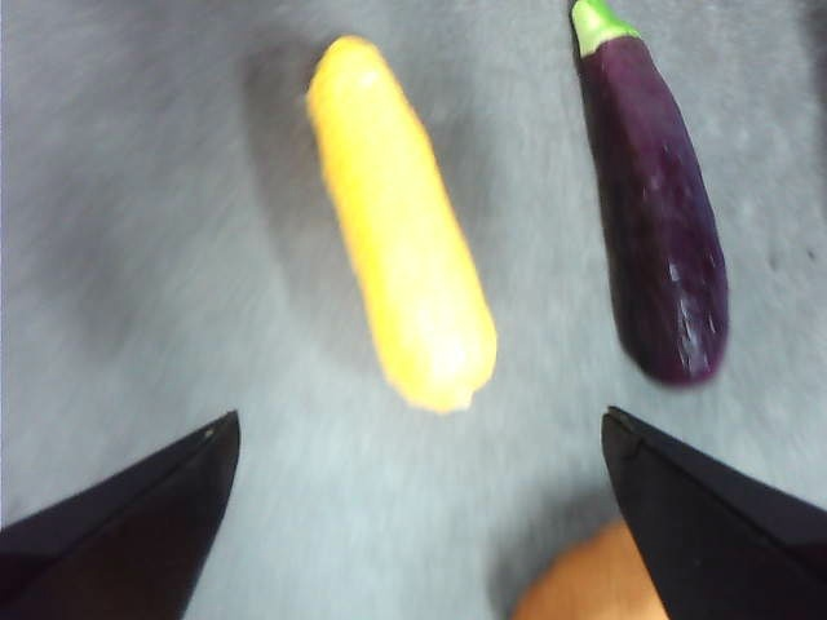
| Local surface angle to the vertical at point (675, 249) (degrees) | 67 |
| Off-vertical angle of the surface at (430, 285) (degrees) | 87 |
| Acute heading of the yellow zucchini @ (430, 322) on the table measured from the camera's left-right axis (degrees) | 71 |
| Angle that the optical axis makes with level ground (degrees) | 74 |
